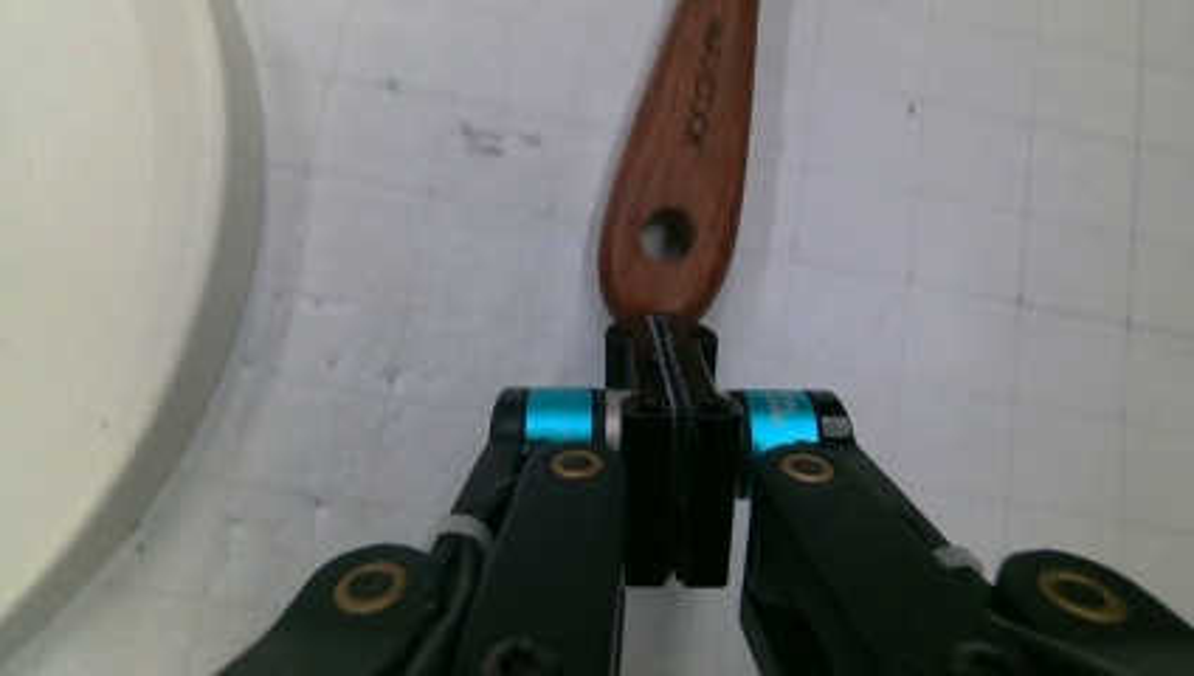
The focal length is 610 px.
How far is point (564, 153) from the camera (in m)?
0.12
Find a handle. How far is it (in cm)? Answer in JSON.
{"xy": [668, 232], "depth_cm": 9.8}
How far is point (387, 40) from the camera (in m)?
0.12
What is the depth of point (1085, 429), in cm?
12.1
